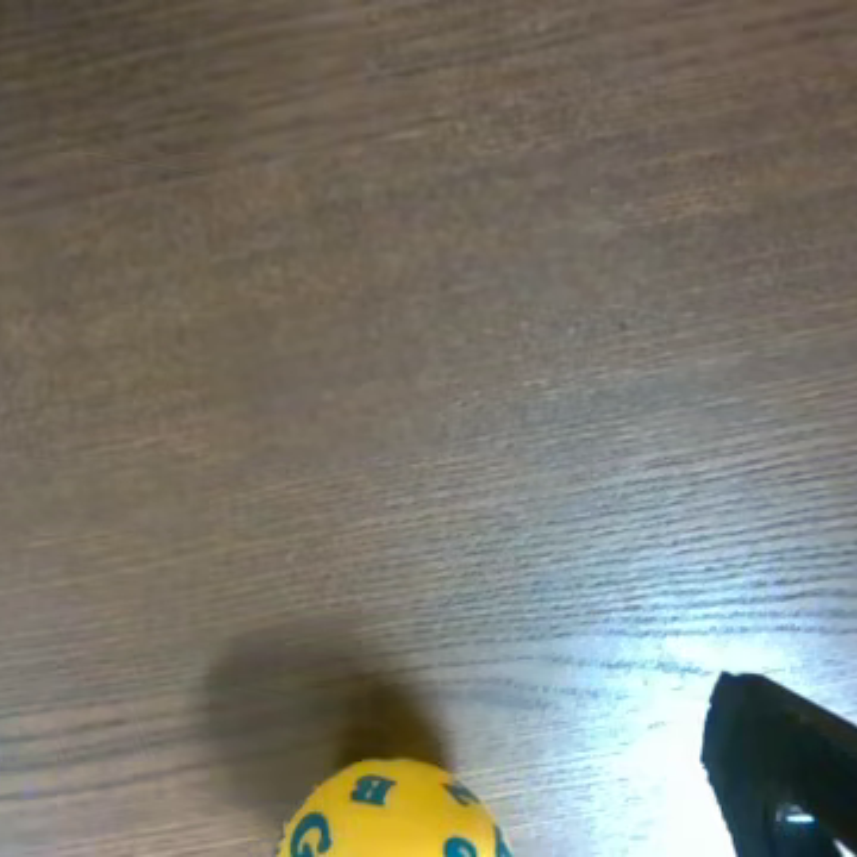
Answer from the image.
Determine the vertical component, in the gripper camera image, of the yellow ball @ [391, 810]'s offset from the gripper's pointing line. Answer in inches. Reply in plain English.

Looking through the wrist camera, the vertical separation between the gripper's forward line and the yellow ball @ [391, 810] is 3.8 inches down.

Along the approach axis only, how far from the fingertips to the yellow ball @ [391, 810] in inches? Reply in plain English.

Depth-wise, along the approach, the yellow ball @ [391, 810] lies in front of the fingers by 2.5 inches.

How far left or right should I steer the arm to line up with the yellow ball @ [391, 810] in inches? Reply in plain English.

Lining my fingers up with the yellow ball @ [391, 810] takes a sideways move of 0.3 inches to the right.

